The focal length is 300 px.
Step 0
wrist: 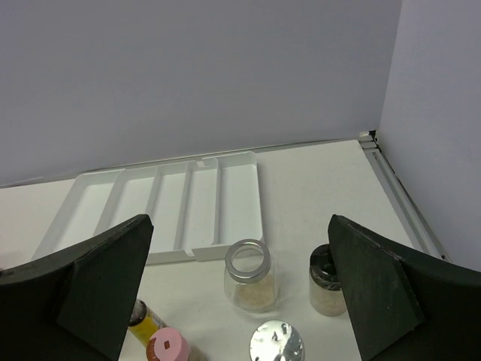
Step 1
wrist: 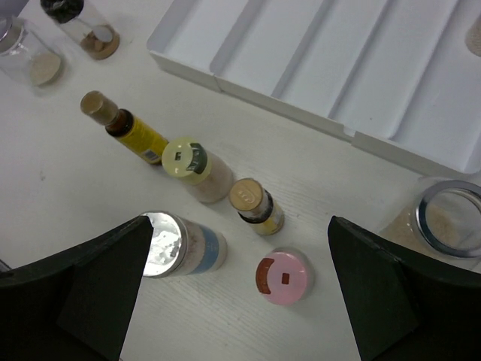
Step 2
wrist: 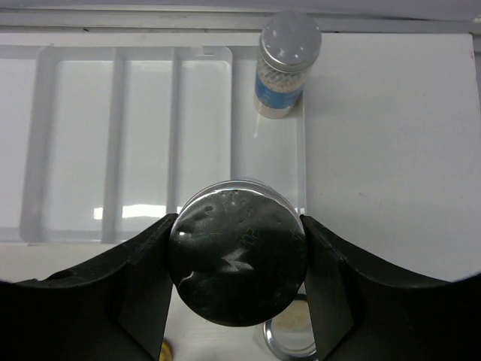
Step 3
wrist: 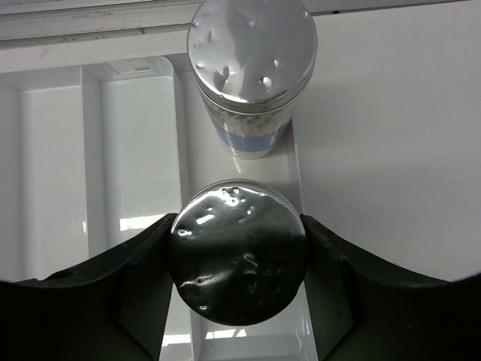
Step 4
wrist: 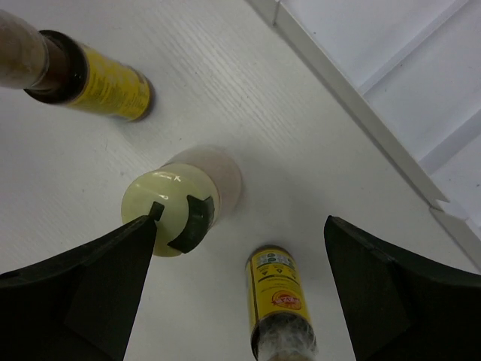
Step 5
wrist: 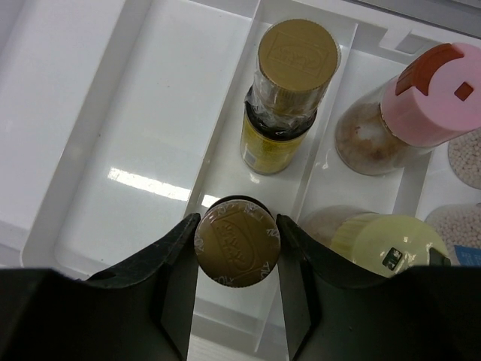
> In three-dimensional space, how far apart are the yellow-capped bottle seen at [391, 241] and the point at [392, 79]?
97 mm
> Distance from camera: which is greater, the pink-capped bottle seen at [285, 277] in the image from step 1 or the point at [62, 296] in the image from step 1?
the pink-capped bottle seen at [285, 277] in the image from step 1
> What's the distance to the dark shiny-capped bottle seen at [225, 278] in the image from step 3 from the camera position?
113 mm
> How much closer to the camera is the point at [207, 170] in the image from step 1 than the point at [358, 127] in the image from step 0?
460 mm
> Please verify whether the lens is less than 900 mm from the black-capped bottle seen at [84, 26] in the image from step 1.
yes
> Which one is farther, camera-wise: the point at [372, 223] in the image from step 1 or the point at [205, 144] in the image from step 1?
the point at [205, 144] in the image from step 1
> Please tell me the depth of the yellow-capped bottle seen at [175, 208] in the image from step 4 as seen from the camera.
142 mm
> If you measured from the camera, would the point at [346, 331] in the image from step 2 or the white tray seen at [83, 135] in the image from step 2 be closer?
the point at [346, 331] in the image from step 2
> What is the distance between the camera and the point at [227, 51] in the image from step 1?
450 mm
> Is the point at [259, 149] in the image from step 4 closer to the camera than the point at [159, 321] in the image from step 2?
no
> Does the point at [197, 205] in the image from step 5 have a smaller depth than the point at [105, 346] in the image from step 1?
no
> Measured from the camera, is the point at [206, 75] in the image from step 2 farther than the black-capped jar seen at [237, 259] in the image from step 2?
yes
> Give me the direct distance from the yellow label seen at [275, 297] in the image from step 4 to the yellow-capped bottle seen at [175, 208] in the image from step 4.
89 mm
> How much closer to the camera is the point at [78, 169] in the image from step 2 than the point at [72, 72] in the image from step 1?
118 mm
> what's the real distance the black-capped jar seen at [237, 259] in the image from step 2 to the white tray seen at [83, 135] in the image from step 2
380 mm
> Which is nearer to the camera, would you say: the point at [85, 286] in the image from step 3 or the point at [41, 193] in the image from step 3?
the point at [85, 286] in the image from step 3
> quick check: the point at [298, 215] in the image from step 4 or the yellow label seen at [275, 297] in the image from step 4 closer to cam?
the yellow label seen at [275, 297] in the image from step 4
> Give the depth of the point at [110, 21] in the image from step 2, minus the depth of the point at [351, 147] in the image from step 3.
185 mm
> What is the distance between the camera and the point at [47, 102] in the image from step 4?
145 mm
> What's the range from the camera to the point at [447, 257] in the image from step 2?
395 mm
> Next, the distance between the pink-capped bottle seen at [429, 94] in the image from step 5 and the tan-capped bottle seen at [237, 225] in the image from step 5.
122 mm
